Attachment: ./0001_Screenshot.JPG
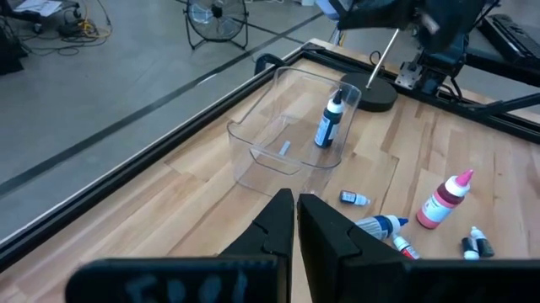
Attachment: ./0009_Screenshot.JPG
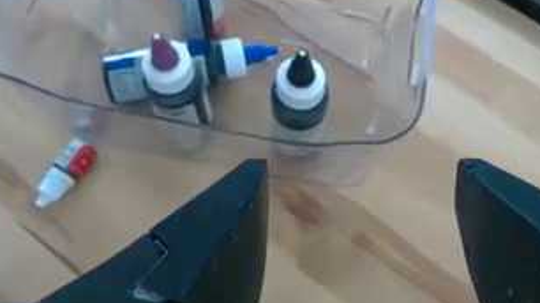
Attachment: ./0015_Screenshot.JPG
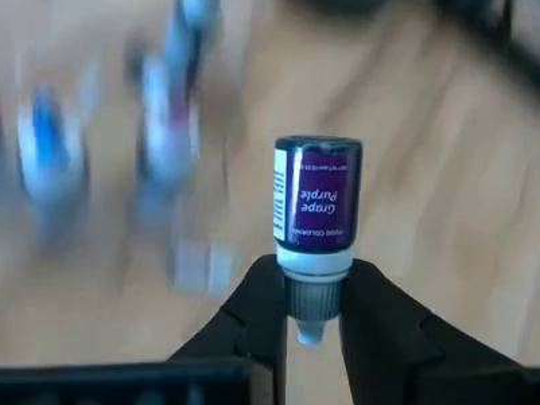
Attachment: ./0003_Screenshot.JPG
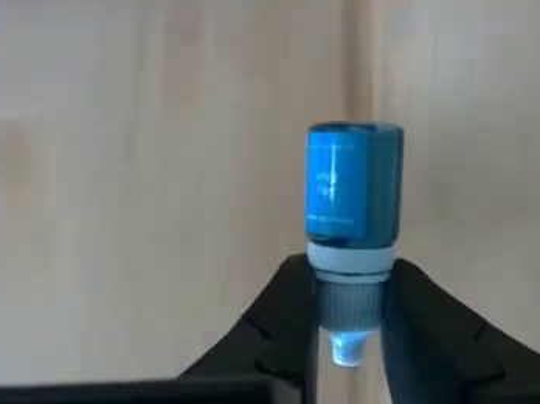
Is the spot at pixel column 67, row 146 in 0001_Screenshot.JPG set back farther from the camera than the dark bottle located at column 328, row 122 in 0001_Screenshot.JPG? Yep
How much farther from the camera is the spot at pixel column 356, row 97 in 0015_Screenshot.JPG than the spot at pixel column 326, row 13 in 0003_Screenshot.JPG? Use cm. 30.3 centimeters
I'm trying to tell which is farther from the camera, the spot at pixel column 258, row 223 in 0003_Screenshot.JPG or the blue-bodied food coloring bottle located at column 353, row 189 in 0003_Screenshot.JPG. The spot at pixel column 258, row 223 in 0003_Screenshot.JPG
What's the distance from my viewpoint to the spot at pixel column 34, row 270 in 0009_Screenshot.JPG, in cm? 38.3 centimeters
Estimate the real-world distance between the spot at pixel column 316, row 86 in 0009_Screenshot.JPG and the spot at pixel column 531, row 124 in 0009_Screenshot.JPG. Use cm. 17.7 centimeters
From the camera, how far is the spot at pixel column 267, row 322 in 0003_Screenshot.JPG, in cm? 7.5 centimeters
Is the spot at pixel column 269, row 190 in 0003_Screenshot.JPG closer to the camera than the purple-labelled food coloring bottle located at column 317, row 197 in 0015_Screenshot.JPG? Nope
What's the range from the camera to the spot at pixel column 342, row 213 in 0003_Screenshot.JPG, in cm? 8.7 centimeters
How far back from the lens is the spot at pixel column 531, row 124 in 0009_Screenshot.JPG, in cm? 40.9 centimeters
